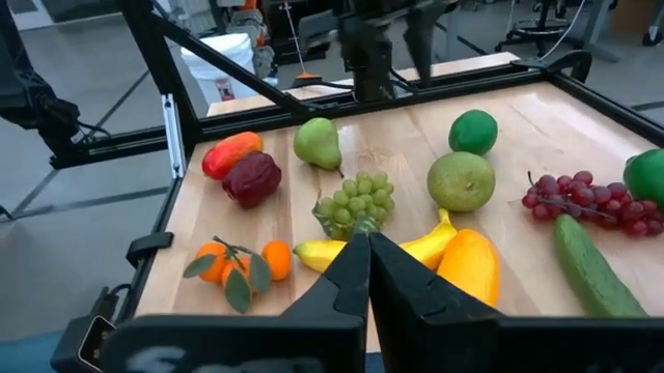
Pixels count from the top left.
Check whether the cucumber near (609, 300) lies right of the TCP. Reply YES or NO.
YES
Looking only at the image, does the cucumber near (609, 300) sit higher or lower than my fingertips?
Lower
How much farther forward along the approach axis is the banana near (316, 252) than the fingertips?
Approximately 22.9 centimeters
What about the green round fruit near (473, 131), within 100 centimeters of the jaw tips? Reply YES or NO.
YES
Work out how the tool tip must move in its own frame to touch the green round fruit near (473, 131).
Right by 18.8 centimeters / down by 3.5 centimeters / forward by 37.9 centimeters
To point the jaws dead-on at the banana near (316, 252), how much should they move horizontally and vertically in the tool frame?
Left by 2.9 centimeters / down by 14.2 centimeters
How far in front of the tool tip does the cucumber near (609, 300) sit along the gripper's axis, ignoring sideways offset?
Approximately 13.5 centimeters
